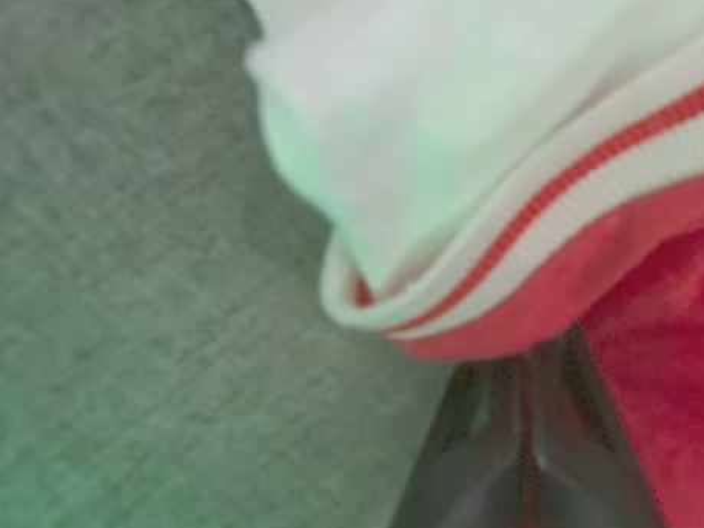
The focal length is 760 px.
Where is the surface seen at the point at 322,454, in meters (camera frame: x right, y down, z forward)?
(-0.003, 0.024, 0.101)

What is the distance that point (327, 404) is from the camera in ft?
0.325

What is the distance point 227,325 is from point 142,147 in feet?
0.073

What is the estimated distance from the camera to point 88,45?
0.280 ft

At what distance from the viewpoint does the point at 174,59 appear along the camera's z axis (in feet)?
0.286

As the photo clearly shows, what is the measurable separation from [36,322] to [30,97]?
0.024m

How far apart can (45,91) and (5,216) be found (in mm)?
14

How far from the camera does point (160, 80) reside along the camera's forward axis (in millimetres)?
87

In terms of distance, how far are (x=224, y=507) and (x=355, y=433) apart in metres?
0.017

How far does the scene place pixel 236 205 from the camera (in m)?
0.092

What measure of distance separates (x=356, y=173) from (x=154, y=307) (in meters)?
0.029

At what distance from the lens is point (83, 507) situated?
0.316ft

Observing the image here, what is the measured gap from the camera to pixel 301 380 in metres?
0.098

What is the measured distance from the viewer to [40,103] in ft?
0.281

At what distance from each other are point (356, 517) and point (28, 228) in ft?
0.172

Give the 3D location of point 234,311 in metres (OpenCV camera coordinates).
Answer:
(-0.013, 0.005, 0.094)

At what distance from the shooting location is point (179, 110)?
0.088 m

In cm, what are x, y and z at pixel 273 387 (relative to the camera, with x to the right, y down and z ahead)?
(-0.9, 1.5, 9.7)
